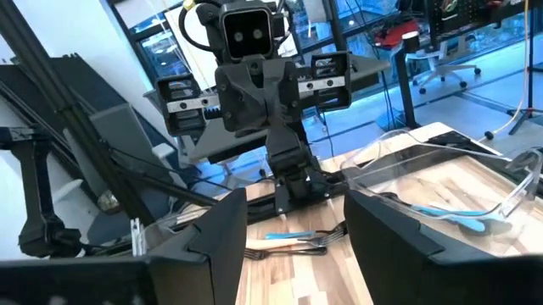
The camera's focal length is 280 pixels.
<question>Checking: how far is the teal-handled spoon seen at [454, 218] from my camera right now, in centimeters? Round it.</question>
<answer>43 centimeters</answer>
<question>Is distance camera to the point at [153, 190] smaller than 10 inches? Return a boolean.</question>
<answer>False</answer>
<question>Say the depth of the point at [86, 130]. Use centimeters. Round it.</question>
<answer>54 centimeters</answer>
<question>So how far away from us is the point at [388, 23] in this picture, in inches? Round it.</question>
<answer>93 inches</answer>
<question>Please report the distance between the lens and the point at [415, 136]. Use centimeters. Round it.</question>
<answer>69 centimeters</answer>
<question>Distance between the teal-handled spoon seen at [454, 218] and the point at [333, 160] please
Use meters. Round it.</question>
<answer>0.35 meters</answer>
